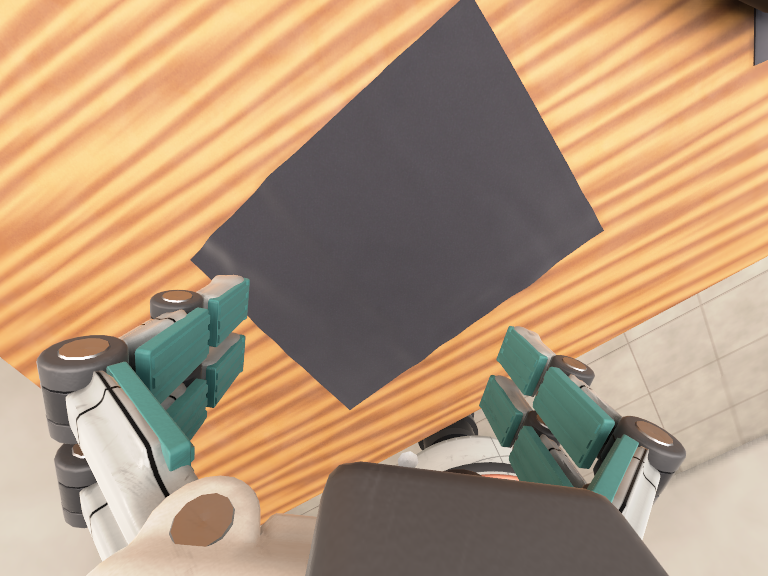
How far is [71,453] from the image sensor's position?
0.075 m

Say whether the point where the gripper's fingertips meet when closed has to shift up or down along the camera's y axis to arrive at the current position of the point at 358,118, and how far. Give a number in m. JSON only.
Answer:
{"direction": "up", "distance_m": 0.185}

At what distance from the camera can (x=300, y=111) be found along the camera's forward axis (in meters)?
0.278

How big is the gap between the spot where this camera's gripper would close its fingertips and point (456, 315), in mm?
222

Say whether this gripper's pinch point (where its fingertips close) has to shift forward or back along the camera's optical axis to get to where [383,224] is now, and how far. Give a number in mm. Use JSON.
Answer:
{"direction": "forward", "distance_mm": 167}

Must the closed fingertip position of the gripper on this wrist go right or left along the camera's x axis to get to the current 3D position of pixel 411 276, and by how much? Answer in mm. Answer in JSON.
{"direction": "right", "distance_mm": 34}

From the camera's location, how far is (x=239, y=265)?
0.316 meters

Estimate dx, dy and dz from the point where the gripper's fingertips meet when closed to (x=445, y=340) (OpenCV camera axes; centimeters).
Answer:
(7.7, 3.3, 21.3)

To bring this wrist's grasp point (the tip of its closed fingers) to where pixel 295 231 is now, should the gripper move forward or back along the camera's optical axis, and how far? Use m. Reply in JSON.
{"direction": "forward", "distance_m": 0.163}

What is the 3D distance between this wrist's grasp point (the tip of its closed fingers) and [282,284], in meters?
0.211

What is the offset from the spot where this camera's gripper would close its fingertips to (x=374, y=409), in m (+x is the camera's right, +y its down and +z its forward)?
(-0.008, 0.128, 0.244)

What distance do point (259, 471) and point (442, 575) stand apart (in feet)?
1.605

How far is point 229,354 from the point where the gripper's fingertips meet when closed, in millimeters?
63

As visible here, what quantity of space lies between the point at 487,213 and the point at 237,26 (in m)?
0.276

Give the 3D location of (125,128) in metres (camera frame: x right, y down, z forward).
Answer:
(-0.234, -0.145, 0.276)

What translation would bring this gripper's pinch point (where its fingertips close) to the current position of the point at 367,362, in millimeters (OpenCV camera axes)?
(-16, 61, 220)

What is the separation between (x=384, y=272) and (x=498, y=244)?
12.5 centimetres

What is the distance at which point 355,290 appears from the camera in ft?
1.096

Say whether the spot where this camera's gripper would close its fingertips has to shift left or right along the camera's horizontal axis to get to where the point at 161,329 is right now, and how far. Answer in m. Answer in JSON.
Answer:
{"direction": "left", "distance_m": 0.058}

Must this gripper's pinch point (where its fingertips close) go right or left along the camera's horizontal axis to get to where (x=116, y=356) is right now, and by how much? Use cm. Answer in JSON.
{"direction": "left", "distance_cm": 5.7}
